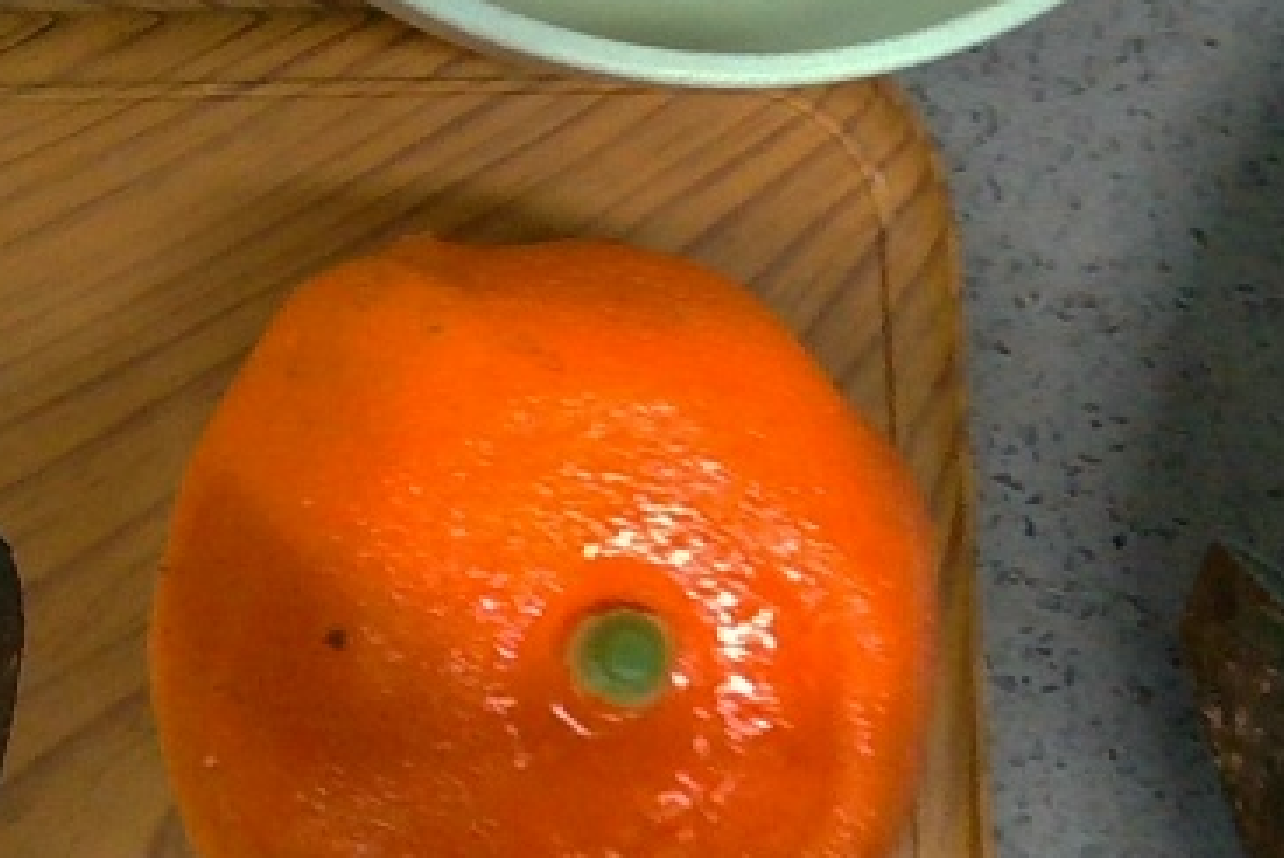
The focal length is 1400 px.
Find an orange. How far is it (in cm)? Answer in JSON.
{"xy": [547, 618], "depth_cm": 10.6}
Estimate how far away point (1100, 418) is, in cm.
19.2
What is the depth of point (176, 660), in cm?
11.7
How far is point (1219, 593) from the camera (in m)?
0.10
